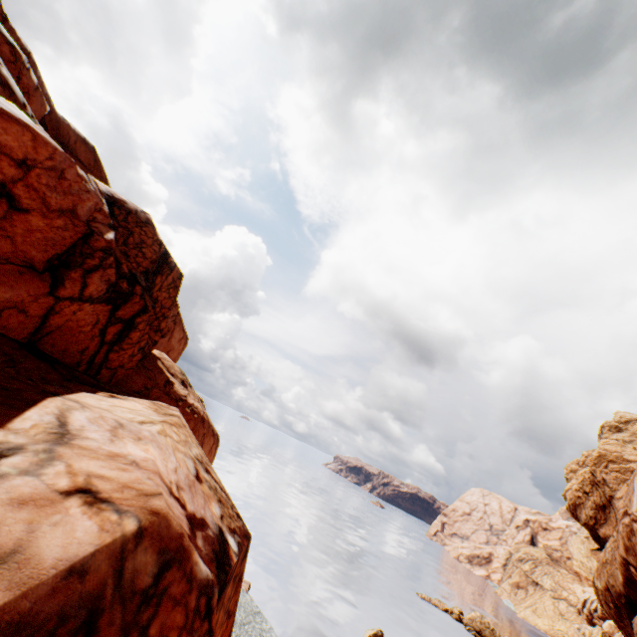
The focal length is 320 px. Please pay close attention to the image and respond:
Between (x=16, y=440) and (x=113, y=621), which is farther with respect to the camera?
(x=16, y=440)

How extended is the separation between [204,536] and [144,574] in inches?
74.9

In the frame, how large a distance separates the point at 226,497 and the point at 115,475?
4127mm

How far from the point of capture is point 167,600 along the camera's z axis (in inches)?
183

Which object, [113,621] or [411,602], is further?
[411,602]

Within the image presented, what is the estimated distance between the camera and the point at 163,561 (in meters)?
4.87

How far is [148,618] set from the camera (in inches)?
170

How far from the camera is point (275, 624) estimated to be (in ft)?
102

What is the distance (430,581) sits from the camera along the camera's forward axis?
230 feet

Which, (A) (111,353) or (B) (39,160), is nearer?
(B) (39,160)

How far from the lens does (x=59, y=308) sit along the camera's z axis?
10984 mm

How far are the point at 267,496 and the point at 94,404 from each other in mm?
80985

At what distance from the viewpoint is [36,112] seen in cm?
1938

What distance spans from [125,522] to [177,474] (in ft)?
7.92

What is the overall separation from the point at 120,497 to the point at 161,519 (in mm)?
737

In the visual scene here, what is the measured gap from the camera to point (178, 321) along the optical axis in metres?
37.4

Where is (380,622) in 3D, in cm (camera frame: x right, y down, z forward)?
(806, 3938, 4125)

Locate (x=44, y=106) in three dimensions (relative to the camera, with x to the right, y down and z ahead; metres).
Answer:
(-17.00, -13.18, 19.75)

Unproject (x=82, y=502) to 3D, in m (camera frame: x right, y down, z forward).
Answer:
(-3.48, 2.70, 4.68)

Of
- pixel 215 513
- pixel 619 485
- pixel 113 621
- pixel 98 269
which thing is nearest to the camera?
pixel 113 621

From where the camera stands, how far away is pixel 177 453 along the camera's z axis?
7.88m

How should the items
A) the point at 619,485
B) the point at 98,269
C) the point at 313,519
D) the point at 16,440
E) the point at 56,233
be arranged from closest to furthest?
the point at 16,440
the point at 56,233
the point at 98,269
the point at 619,485
the point at 313,519

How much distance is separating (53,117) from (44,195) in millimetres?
19753
